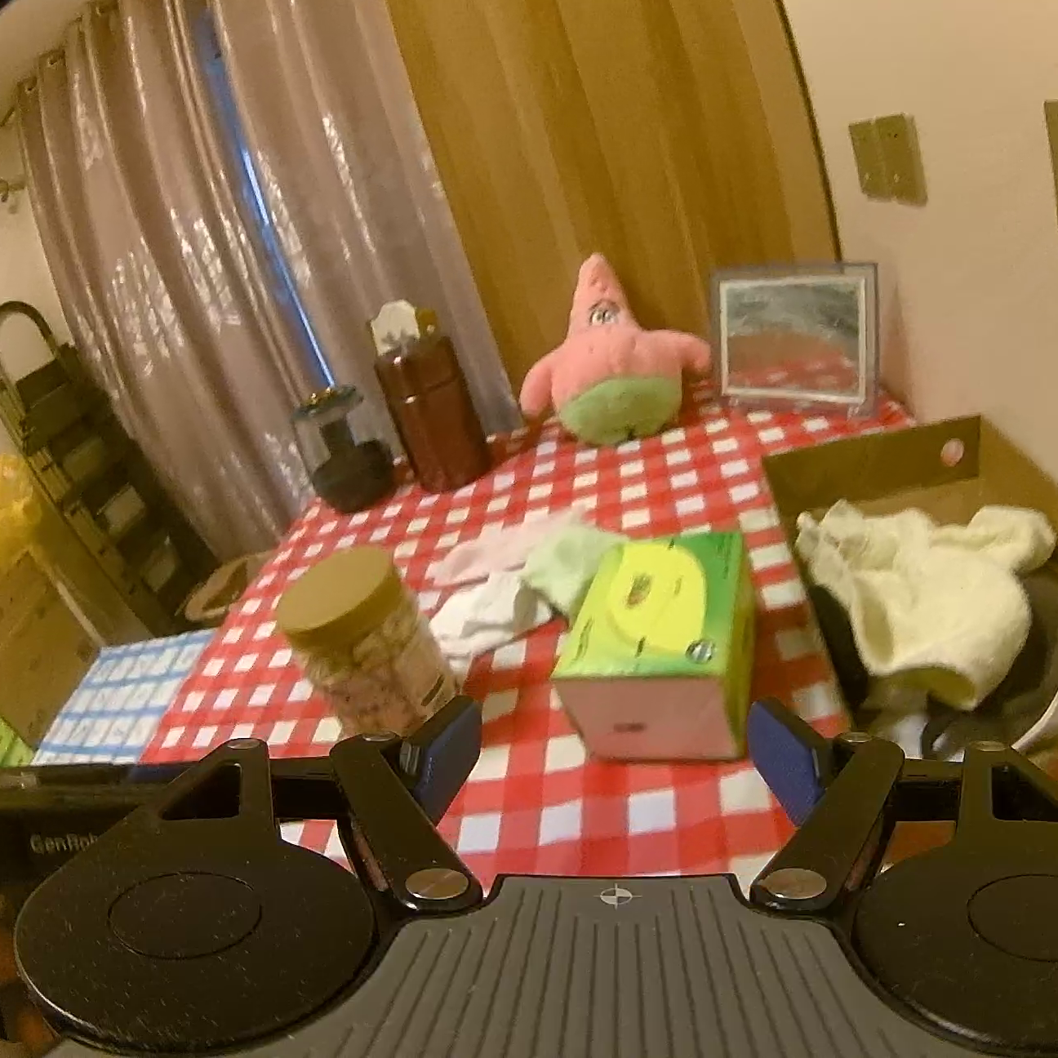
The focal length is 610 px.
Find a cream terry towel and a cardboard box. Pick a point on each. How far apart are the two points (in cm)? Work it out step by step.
Cream terry towel: pixel (935, 602), depth ≈ 30.8 cm
Cardboard box: pixel (655, 665), depth ≈ 30.6 cm
Gap across the image ≈ 16.2 cm
Depth gap = 30.8 − 30.6 = 0.2 cm
Total distance = √(gap across the image² + depth gap²) = √(16.2² + 0.2²) = 16.2 cm
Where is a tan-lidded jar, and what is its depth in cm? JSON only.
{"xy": [360, 636], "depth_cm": 35.4}
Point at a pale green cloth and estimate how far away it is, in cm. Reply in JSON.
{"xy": [564, 562], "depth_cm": 48.0}
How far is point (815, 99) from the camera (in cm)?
58.1
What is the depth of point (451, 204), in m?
0.70
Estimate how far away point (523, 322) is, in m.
0.80
